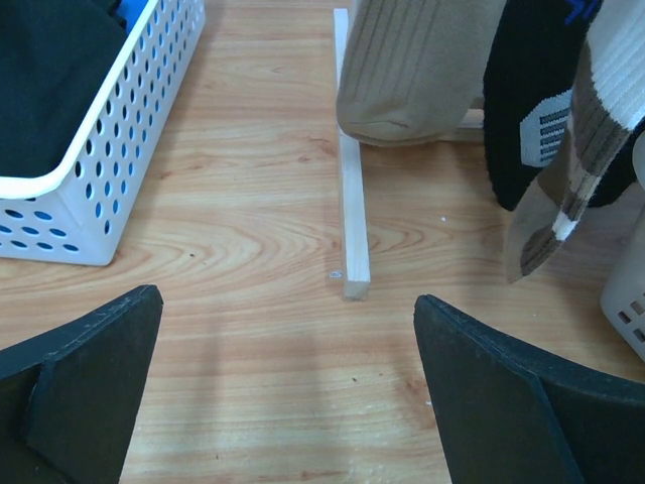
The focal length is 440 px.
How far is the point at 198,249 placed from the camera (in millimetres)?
258

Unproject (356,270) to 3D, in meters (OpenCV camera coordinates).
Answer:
(0.017, 0.015, 0.231)

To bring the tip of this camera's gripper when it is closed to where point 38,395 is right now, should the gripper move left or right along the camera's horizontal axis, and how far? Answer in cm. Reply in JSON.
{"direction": "left", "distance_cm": 3.9}

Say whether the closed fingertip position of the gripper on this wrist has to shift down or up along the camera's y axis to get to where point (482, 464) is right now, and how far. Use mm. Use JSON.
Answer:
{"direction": "down", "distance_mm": 30}

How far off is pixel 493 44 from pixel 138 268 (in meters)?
0.230

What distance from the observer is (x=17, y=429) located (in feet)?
0.224

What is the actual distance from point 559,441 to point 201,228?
0.230 meters

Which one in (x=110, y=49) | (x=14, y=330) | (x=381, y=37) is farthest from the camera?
(x=110, y=49)

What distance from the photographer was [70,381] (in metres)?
0.085

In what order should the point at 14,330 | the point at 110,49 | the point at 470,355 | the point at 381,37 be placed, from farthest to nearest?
the point at 110,49 > the point at 14,330 > the point at 381,37 > the point at 470,355

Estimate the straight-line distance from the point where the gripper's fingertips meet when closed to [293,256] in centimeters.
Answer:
11.3

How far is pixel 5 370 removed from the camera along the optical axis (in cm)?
7.3

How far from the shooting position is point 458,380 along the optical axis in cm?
11.3

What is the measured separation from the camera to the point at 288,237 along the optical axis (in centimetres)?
26.8

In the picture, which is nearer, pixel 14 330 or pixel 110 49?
pixel 14 330

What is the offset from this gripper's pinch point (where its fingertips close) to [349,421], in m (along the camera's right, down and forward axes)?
(0.025, 0.067, 0.061)

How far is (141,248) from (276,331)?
9.8 cm

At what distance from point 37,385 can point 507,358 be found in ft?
0.299

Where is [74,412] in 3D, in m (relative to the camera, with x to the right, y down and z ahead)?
(-0.052, 0.036, 0.087)

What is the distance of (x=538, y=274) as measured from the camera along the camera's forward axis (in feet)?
0.873

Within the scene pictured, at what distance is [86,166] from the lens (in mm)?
199

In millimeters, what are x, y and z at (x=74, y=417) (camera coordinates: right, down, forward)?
(-53, 37, 87)

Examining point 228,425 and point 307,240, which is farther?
point 307,240

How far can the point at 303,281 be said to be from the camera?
251 millimetres

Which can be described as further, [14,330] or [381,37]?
[14,330]

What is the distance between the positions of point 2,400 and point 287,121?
289 mm

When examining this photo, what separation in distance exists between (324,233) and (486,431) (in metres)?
0.184
